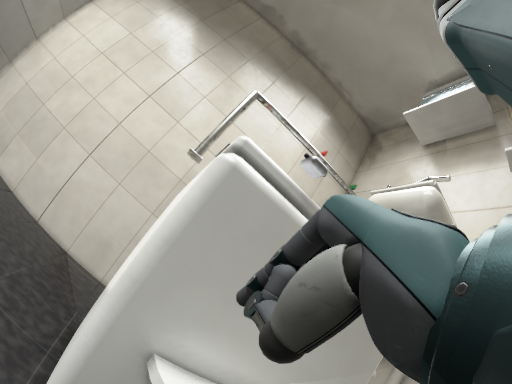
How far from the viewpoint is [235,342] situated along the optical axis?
323 mm

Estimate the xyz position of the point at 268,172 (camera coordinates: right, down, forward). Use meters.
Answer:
(0.021, -0.032, 0.403)

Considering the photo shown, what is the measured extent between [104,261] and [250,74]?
1.850 meters

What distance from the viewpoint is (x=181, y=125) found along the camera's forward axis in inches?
65.62

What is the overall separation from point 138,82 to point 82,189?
0.871m

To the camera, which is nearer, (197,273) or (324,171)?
(197,273)

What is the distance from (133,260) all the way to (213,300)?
125 mm

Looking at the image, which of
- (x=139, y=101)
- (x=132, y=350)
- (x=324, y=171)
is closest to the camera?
(x=132, y=350)

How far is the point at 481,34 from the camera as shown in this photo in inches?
2.96

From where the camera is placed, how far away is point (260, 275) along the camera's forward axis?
0.149m

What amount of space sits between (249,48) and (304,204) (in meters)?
2.069

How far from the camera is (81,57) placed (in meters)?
1.366

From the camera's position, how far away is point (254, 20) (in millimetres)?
2067

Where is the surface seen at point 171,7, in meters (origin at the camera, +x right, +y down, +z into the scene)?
(-0.777, -1.697, 1.714)

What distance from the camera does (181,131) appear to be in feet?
5.455

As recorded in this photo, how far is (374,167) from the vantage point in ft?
6.983

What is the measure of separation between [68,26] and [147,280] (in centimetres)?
233.7

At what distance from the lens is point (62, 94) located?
4.258ft

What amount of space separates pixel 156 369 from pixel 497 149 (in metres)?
1.898

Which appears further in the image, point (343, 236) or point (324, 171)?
point (324, 171)

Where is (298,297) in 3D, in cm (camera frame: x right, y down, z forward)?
(1.5, 3.8, 8.2)

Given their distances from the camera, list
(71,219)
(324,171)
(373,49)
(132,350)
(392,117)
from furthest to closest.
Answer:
(392,117) → (373,49) → (71,219) → (324,171) → (132,350)

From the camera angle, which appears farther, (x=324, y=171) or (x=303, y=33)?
(x=303, y=33)
